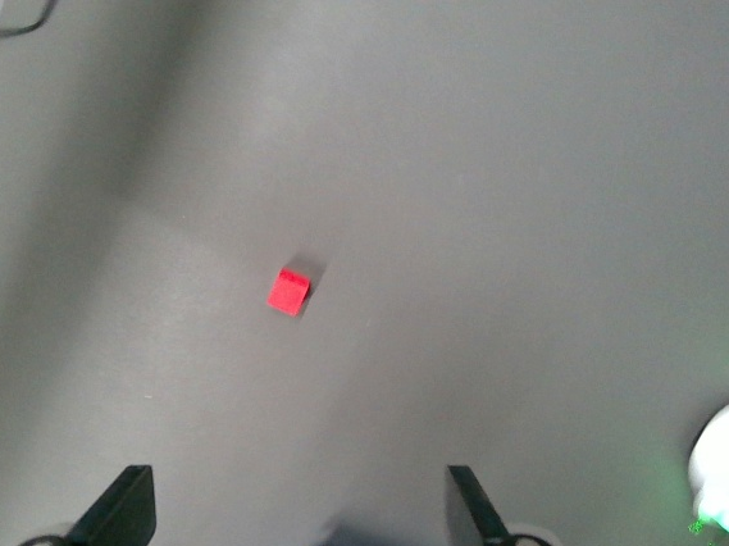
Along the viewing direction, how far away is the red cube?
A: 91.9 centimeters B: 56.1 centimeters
B
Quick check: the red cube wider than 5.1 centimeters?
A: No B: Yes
A
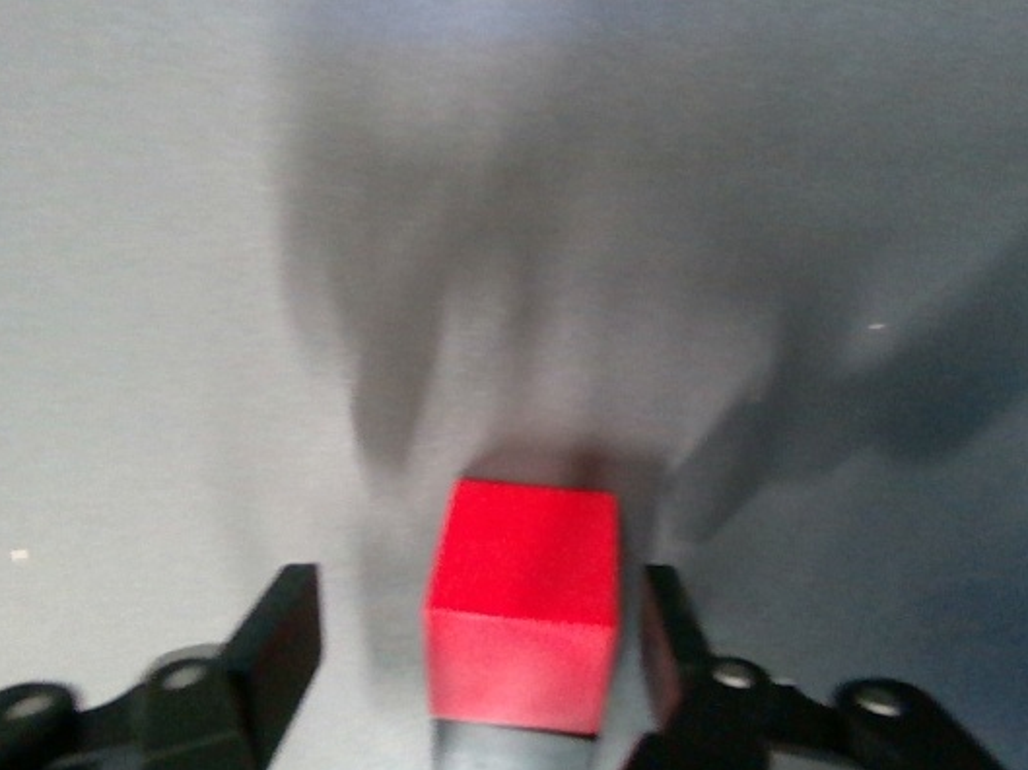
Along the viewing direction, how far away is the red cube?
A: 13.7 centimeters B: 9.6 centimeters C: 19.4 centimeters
A
